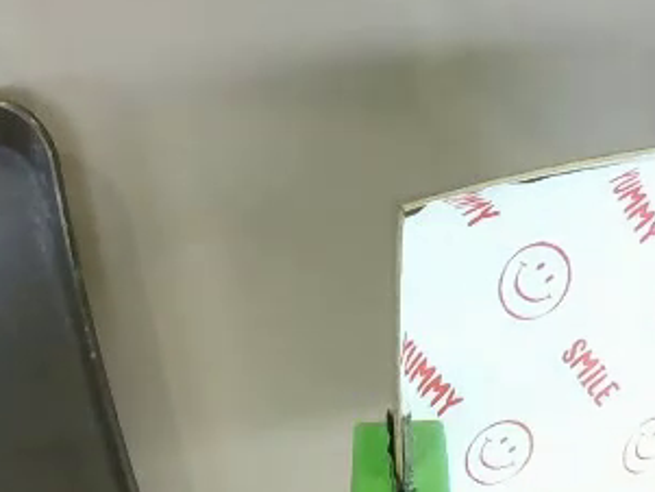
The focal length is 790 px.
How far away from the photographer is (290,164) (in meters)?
0.331

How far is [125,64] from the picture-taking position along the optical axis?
1.047 feet

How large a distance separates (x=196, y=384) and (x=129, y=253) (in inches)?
2.58

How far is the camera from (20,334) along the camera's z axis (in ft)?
1.098

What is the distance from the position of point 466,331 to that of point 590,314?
0.093 feet

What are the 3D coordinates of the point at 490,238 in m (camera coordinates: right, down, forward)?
(0.032, -0.001, 0.152)

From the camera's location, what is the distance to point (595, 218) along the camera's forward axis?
0.508 feet

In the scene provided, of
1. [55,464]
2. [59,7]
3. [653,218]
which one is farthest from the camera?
[55,464]

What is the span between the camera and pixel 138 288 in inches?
13.33

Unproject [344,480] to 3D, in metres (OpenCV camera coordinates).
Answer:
(0.007, 0.110, 0.362)

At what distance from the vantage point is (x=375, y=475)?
4.96 inches

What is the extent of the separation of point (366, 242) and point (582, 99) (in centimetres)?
11.4

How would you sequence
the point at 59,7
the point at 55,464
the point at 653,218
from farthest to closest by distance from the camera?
the point at 55,464 → the point at 59,7 → the point at 653,218

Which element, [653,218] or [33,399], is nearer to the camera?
[653,218]

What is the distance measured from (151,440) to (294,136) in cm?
15.4

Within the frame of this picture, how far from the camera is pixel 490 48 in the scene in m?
0.325

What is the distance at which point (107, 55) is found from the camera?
318 millimetres

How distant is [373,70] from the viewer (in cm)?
32.5

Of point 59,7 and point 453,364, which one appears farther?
point 59,7

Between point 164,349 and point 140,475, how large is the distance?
0.066 metres

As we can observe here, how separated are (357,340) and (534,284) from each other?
0.645 ft

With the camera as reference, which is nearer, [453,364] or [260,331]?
[453,364]

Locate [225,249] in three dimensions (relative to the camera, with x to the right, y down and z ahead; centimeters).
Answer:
(-4.4, 0.1, 33.7)
